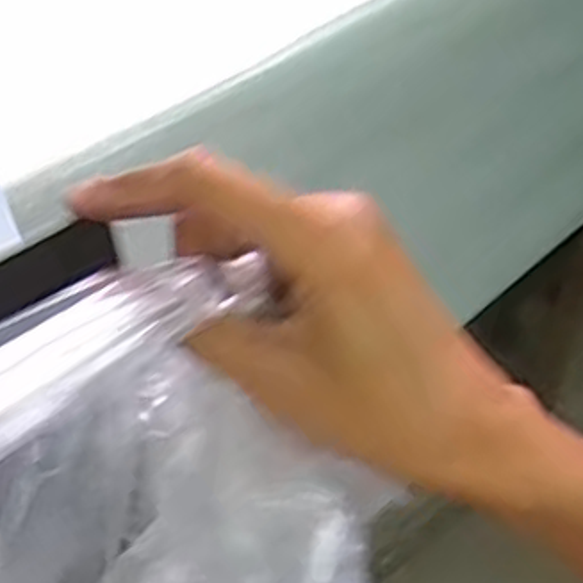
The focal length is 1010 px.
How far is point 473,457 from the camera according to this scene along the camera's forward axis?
0.925ft

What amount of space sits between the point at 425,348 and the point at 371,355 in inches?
0.86

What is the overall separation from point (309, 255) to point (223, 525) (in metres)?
0.075

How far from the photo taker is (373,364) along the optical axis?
270 millimetres

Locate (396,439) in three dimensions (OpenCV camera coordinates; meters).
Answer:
(0.029, 0.041, 0.278)

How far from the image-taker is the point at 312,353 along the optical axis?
273 mm

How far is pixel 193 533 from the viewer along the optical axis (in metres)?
0.278

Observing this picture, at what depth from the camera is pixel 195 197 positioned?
0.905 feet

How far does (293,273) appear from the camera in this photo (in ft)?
0.901

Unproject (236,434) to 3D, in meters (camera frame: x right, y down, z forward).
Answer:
(-0.016, 0.042, 0.295)

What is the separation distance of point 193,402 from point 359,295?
0.210ft

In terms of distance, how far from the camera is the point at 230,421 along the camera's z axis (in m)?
0.296

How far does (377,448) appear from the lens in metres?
0.280

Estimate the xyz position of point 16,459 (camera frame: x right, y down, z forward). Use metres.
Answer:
(-0.070, 0.043, 0.257)

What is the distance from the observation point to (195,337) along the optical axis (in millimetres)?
282
